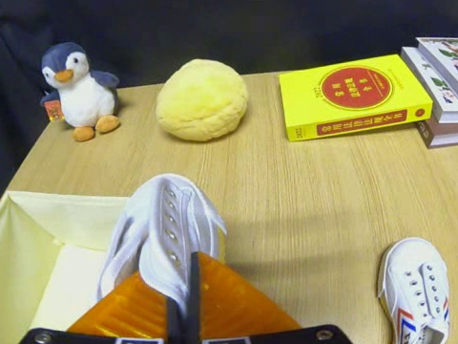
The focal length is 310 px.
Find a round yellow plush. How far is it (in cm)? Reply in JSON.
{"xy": [201, 100], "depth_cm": 50.2}
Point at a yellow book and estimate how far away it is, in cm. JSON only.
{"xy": [353, 96], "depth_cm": 48.4}
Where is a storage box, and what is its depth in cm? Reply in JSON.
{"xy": [10, 268], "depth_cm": 31.2}
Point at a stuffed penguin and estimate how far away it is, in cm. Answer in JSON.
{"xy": [80, 92], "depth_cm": 60.7}
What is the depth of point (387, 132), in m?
0.461
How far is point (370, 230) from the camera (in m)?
0.343
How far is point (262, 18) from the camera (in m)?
0.671
